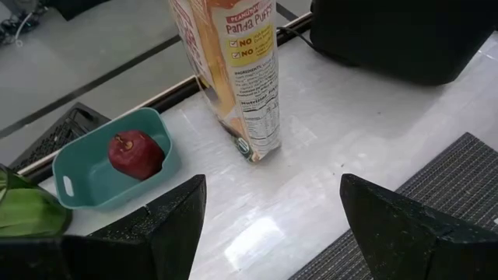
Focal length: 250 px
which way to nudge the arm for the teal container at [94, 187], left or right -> Left
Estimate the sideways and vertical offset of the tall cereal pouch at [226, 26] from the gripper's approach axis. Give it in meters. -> Left 0.027 meters; up 0.071 meters
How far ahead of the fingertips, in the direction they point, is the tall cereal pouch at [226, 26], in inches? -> 3.4 inches
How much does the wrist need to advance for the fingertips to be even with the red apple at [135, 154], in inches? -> 7.5 inches
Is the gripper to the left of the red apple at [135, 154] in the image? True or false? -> False
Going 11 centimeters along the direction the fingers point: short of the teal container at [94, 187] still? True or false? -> True
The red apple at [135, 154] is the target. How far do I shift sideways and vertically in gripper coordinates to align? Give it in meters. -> Left 0.155 meters; down 0.065 meters
